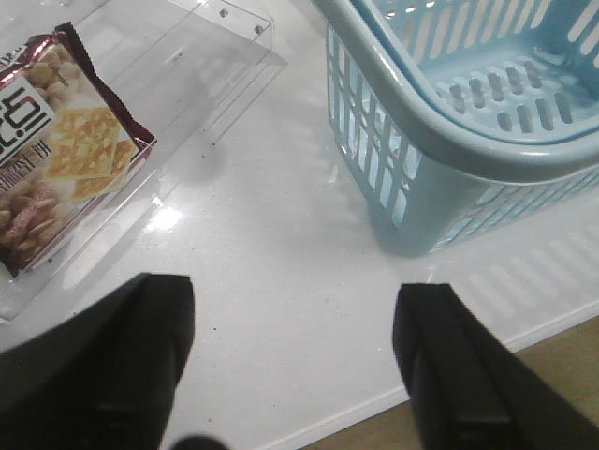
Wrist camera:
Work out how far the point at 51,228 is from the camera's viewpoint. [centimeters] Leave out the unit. 34.3
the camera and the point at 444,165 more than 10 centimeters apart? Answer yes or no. yes
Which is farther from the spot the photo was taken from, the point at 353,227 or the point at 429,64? point at 429,64
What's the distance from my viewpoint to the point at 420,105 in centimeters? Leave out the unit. 20.7
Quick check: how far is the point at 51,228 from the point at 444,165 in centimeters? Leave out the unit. 28.5
